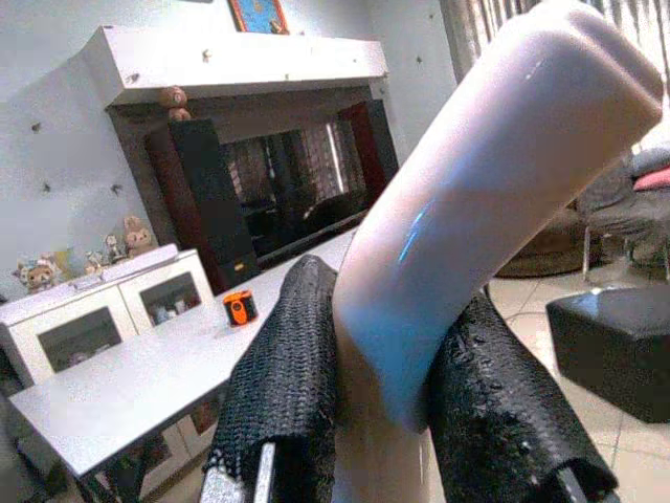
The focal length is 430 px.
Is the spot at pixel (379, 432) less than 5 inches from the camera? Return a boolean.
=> true
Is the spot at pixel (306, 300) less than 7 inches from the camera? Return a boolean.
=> true
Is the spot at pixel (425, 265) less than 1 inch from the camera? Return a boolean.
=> false
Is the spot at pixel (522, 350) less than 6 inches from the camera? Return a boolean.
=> true
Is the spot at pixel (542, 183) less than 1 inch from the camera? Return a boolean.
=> false
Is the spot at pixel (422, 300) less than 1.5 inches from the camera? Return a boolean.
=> false
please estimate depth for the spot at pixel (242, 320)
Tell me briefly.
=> Approximately 41.6 inches.
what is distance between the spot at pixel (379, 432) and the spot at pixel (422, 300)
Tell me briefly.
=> Approximately 1.1 inches.
